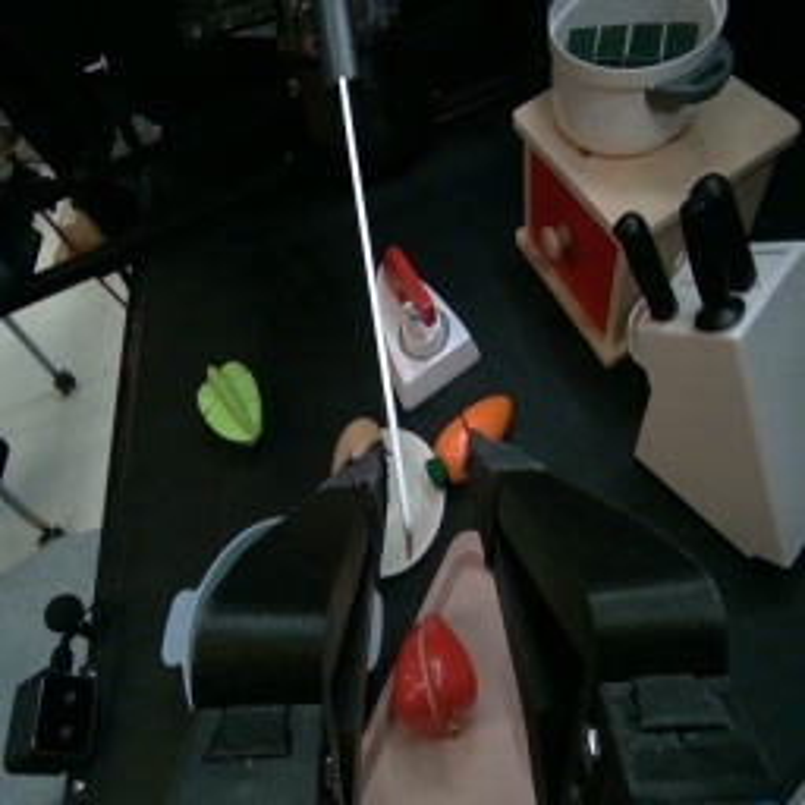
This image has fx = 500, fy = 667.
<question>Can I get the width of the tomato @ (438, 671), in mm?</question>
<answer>About 50 millimetres.</answer>
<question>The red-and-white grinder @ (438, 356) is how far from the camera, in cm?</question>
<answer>About 43.5 centimetres.</answer>
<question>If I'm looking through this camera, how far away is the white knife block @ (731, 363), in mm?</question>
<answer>About 265 millimetres.</answer>
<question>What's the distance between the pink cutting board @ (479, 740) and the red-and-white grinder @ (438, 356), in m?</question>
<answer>About 0.228 metres.</answer>
